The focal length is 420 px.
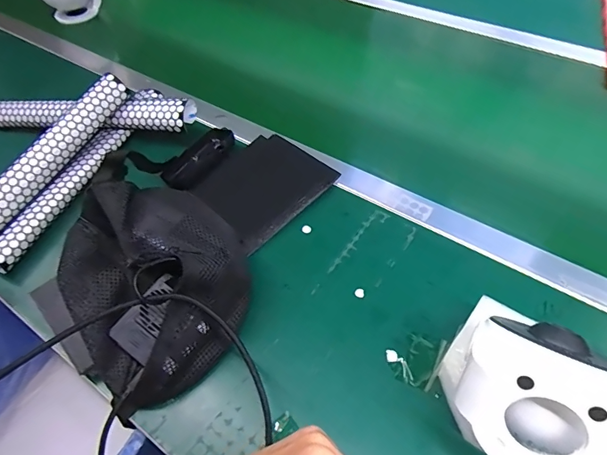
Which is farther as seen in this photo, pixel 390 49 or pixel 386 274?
pixel 390 49

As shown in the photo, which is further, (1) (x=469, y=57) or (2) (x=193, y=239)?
(1) (x=469, y=57)

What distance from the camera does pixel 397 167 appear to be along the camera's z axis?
6.173 feet

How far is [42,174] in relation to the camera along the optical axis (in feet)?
1.677

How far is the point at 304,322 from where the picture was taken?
434 mm

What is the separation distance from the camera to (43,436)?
807mm

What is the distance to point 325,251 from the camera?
48.5cm

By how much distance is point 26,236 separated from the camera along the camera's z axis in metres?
0.480

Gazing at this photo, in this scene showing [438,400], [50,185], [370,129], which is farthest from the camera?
[370,129]

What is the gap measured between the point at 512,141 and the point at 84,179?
1675 mm

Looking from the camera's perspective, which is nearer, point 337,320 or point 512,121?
point 337,320

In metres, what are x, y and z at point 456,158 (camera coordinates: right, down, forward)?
(0.655, -0.297, 1.831)

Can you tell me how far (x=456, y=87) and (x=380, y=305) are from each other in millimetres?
1460

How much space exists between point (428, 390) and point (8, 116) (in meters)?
0.654

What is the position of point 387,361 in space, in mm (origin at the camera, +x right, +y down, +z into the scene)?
(81, 129, 409)

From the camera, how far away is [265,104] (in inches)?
75.26

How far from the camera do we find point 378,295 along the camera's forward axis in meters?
0.453

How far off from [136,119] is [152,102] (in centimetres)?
3.2

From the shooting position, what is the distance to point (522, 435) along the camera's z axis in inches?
12.03

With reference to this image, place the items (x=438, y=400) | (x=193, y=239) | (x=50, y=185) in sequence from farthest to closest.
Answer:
(x=50, y=185)
(x=193, y=239)
(x=438, y=400)

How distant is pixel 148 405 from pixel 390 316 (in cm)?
24.8

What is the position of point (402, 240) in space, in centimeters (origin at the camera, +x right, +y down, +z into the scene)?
(11.4, 1.5, 49.2)

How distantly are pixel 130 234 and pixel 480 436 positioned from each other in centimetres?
34.7
